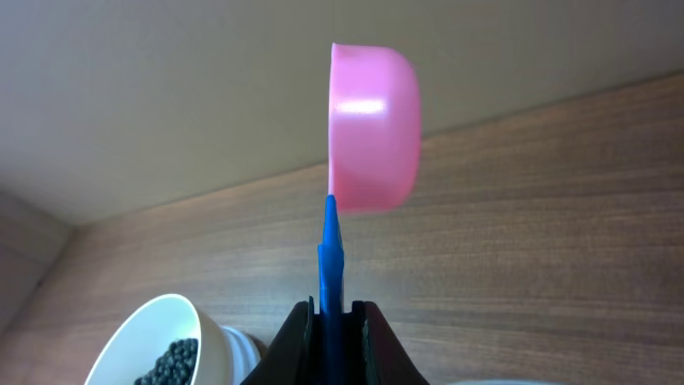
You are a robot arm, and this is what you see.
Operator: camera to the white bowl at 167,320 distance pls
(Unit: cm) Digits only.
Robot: 38.5
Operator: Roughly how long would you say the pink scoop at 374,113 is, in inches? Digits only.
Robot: 2.8
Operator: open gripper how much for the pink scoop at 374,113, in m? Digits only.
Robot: 0.037
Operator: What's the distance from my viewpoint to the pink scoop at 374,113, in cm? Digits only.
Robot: 13.1
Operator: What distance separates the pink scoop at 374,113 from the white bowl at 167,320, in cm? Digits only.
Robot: 36.9
